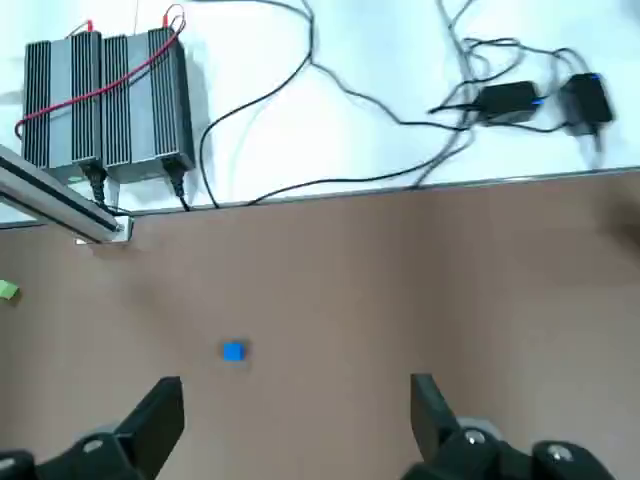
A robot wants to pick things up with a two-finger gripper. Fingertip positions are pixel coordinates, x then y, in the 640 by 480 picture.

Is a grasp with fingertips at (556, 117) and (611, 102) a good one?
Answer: Yes

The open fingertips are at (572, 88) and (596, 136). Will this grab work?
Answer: No

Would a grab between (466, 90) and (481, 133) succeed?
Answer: No

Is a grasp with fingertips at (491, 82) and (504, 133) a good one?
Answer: Yes

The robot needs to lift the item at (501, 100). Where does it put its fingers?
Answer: [[496, 133], [499, 82]]

